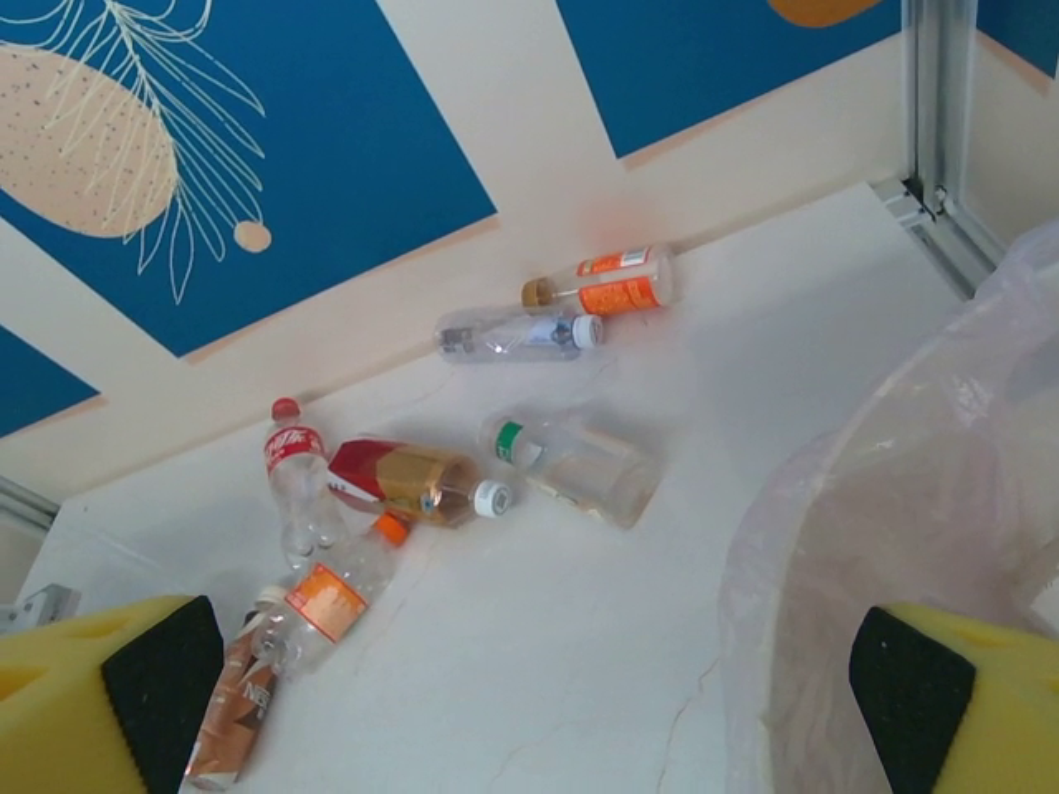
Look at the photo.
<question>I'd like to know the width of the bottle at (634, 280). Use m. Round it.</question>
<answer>0.05 m.</answer>
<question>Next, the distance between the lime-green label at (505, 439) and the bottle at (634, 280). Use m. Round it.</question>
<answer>0.19 m.</answer>
